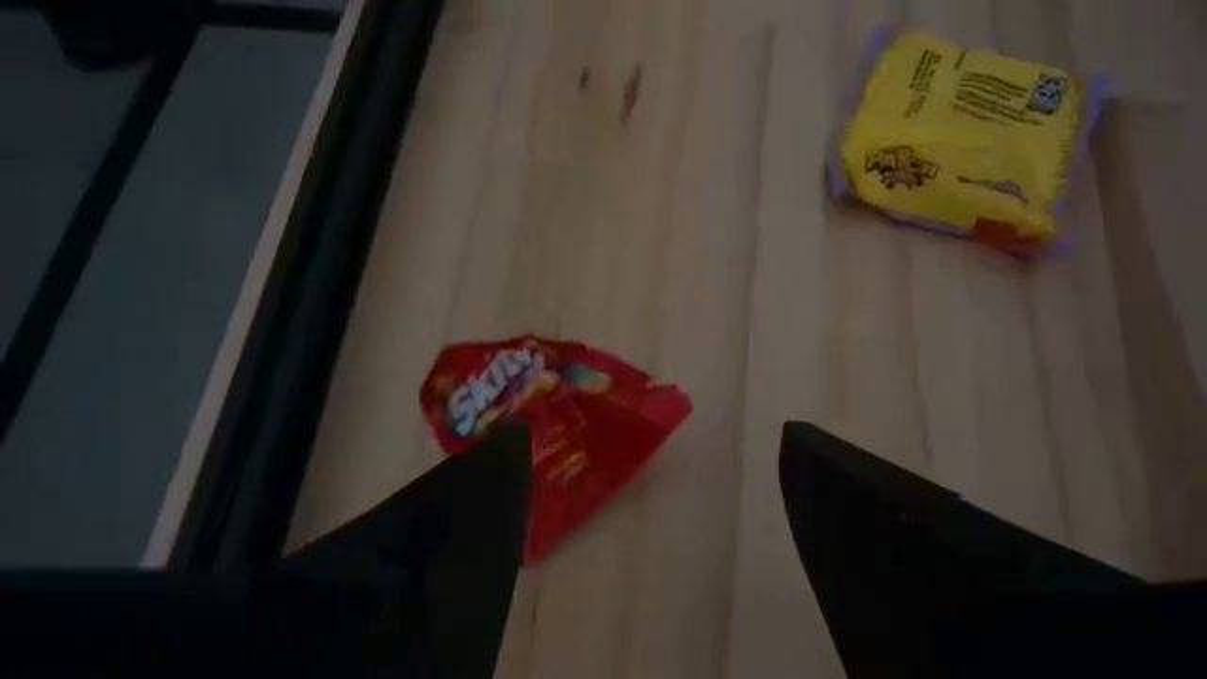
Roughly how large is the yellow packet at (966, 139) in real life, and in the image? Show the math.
Physical size ≈ 7.1 cm
Edges: (853, 107), (1069, 169)
Size in the image = √((1069 − 853)² + (169 − 107)²) = 225 px
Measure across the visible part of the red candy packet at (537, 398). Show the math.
Physical size ≈ 5.6 cm
Edges: (491, 343), (616, 490)
Size in the image = √((616 − 491)² + (490 − 343)²) = 193 px
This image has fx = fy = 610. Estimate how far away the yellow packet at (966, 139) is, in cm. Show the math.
Distance from the camera = focal length × physical size ÷ size in the image = 610 × 7.1 ÷ 225 = 19.2 cm
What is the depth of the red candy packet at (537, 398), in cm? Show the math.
Distance from the camera = focal length × physical size ÷ size in the image = 610 × 5.6 ÷ 193 = 17.7 cm
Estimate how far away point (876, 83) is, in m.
0.209
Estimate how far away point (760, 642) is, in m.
0.162
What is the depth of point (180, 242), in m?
1.166
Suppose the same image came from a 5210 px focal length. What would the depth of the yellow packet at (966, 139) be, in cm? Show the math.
Distance from the camera = focal length × physical size ÷ size in the image = 5210 × 7.1 ÷ 225 = 164.4 cm
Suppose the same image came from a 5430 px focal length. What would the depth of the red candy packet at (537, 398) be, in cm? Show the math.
Distance from the camera = focal length × physical size ÷ size in the image = 5430 × 5.6 ÷ 193 = 157.6 cm
